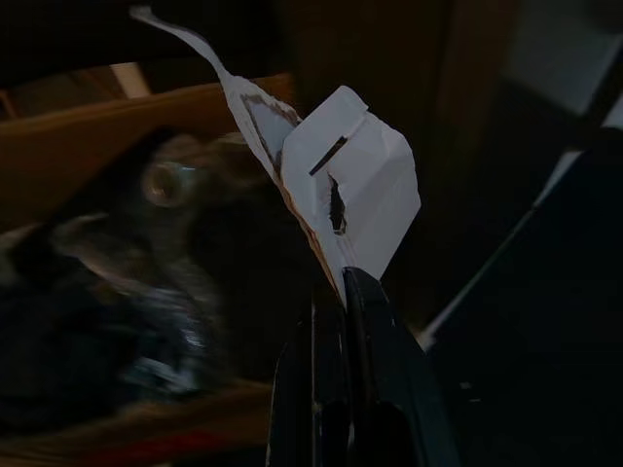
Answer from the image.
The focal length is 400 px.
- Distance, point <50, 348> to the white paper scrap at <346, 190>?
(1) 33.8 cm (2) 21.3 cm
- 2
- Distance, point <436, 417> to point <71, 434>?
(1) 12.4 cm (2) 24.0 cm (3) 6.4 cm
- 2
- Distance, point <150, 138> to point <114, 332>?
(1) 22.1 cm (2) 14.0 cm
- 1
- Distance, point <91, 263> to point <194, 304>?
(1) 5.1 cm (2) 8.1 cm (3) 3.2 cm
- 2
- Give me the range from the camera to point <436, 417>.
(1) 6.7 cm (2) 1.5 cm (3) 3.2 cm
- 1
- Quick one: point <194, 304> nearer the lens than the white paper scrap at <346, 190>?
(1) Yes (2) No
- 2
